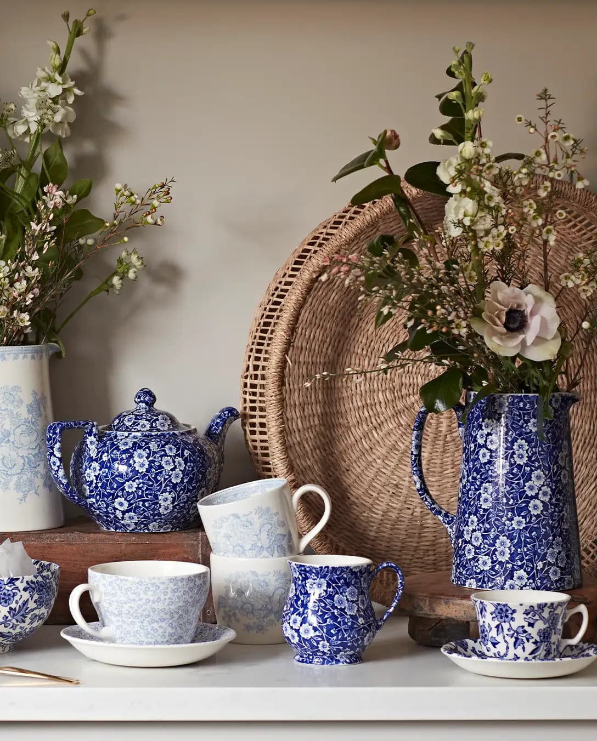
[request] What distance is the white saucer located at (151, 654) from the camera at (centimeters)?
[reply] 132
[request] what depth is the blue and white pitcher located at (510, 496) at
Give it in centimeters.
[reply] 139
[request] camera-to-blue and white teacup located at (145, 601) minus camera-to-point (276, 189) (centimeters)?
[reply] -41
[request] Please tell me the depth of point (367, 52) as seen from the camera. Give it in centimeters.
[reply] 172
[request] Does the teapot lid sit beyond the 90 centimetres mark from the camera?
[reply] Yep
